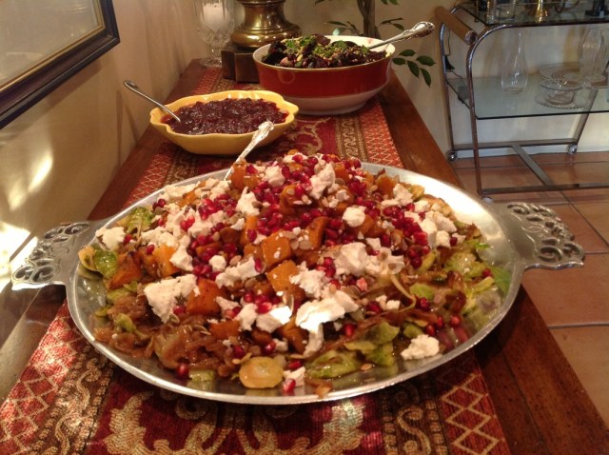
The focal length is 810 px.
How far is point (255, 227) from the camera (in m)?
0.96
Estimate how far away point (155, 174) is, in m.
1.26
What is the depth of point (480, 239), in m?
1.00
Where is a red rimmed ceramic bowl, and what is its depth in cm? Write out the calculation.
Location: (327, 81)
Edges: (261, 85), (388, 77)
Apparent size = sqrt((388 - 261)**2 + (85 - 77)**2) = 127 px
Real size ~ 22.0 cm
Depth = focal length * real size / apparent size = 810 * 22.0 / 127 = 140.3 cm
